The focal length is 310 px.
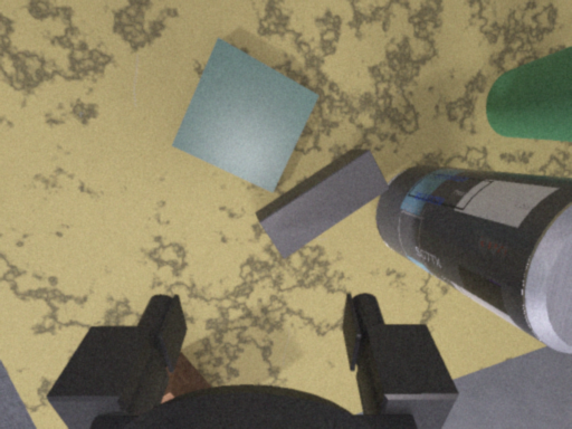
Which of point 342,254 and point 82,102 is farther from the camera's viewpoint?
point 342,254

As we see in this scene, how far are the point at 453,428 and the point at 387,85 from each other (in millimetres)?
621

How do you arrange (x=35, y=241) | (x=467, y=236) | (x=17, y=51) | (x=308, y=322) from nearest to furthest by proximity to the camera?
1. (x=467, y=236)
2. (x=17, y=51)
3. (x=35, y=241)
4. (x=308, y=322)

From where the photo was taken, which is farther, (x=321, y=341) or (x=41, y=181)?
(x=321, y=341)

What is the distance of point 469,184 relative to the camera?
0.150 metres

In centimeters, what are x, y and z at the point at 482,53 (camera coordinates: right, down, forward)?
(13.3, -11.0, 21.2)

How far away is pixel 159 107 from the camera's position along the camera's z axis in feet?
0.599

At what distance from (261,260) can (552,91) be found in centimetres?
19.5

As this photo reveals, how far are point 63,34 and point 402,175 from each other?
0.697 feet

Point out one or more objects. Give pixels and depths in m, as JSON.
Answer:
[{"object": "tile", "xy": [245, 116], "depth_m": 0.184}, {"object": "can", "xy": [489, 240], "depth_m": 0.124}, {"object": "block", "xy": [322, 200], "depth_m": 0.182}]

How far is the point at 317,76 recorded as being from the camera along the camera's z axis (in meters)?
0.195

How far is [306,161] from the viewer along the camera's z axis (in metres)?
0.205

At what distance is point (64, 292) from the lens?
7.65 inches

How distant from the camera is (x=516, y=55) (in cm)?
21.7

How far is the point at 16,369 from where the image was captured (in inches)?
7.82

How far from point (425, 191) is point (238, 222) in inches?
4.52

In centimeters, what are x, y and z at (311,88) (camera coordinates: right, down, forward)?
(1.6, -7.9, 19.6)

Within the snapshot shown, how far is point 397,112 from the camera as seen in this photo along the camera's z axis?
0.209m
